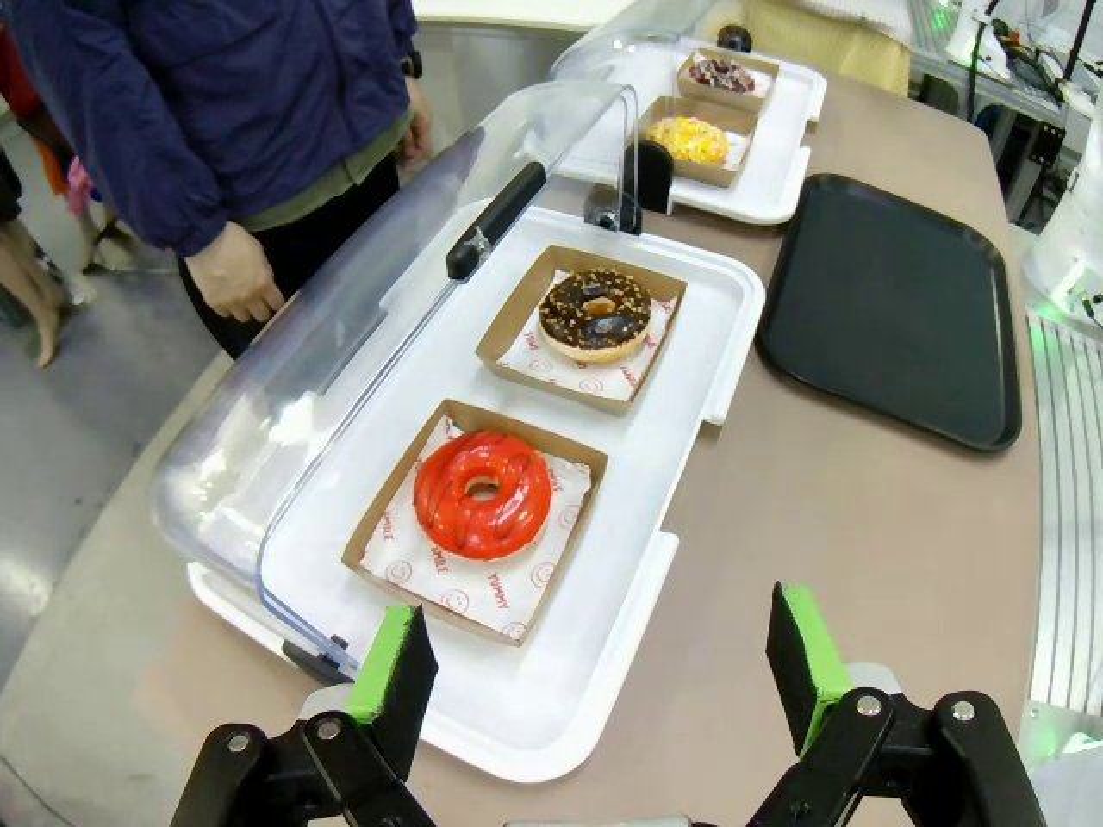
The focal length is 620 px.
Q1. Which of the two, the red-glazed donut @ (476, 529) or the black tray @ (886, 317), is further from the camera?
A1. black tray

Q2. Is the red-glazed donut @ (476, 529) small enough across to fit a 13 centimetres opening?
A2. yes

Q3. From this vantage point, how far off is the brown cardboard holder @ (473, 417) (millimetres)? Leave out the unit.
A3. 449

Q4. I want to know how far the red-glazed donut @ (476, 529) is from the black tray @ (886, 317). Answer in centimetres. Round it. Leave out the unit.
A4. 43

